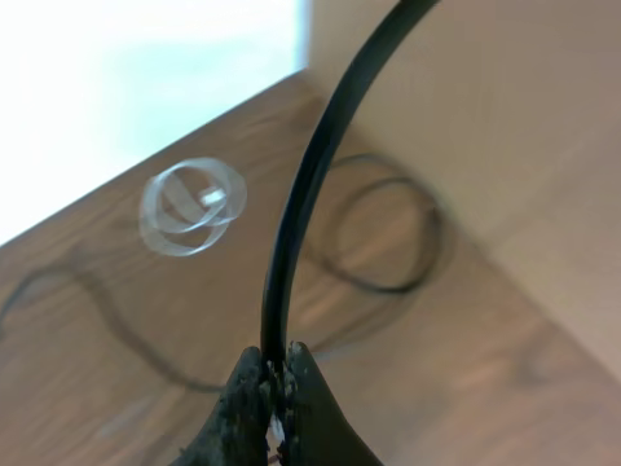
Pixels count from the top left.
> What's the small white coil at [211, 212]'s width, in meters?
~0.156 metres.
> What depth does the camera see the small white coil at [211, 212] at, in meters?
~0.623 metres.
